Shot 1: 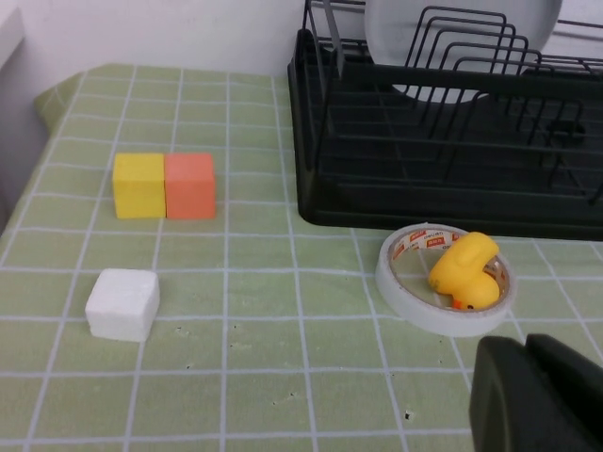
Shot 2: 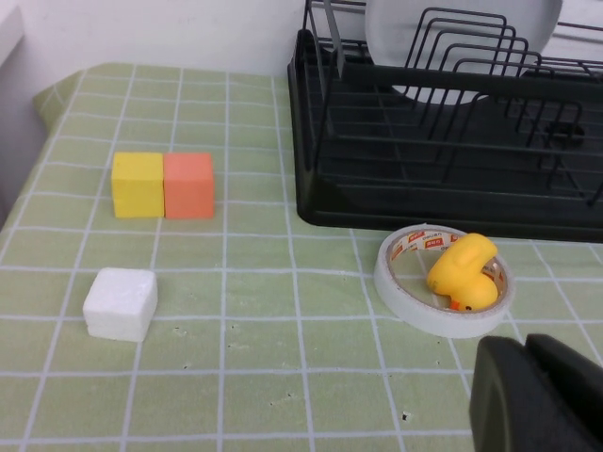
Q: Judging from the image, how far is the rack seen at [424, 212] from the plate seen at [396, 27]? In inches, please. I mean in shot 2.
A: Roughly 9.9 inches.
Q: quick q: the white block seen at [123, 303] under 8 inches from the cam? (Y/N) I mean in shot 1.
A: N
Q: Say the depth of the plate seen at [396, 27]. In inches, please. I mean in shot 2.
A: 24.1 inches.
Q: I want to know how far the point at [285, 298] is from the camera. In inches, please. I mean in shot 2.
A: About 15.8 inches.
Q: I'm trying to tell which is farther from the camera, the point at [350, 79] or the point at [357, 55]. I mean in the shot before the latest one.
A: That's the point at [357, 55].
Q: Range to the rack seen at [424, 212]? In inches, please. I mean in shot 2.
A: 18.3 inches or so.
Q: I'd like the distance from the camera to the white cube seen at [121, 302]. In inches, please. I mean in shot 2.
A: That's 13.4 inches.
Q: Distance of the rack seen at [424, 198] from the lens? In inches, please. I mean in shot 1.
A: 18.3 inches.
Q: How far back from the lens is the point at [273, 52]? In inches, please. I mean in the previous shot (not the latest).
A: The point at [273, 52] sits about 27.2 inches away.
